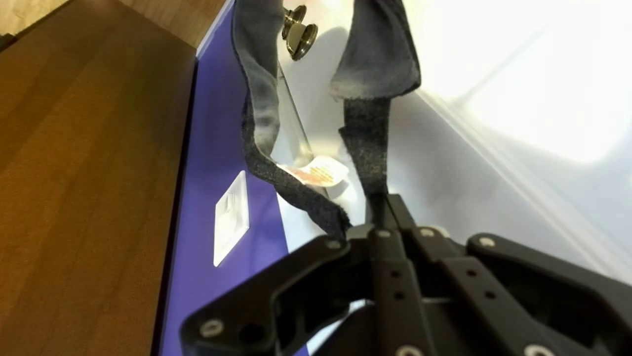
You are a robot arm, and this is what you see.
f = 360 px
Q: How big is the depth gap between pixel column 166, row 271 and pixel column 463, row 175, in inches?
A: Something like 13.5 in.
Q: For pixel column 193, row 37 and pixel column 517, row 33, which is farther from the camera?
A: That's pixel column 193, row 37.
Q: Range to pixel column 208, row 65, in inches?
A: 49.1 in.
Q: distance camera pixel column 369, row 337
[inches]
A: Around 3.3 in.
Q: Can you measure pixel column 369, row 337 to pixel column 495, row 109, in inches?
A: Straight line: 9.4 in.
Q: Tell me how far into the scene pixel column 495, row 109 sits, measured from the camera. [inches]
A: Its depth is about 10.6 in.
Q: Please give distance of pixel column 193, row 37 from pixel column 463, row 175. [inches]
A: Roughly 58.9 in in a straight line.
